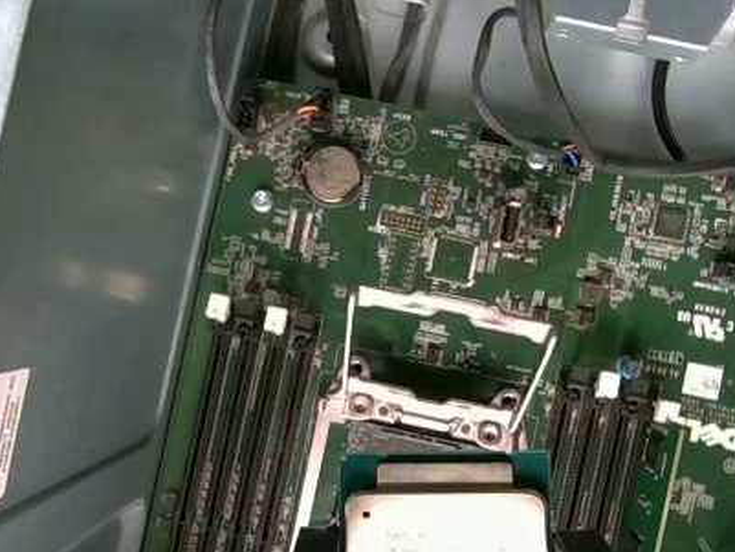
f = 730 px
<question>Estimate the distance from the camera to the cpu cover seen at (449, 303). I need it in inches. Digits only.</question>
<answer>10.1</answer>
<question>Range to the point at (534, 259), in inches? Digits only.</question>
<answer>10.2</answer>
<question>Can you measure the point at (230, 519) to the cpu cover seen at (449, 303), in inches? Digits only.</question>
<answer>4.4</answer>
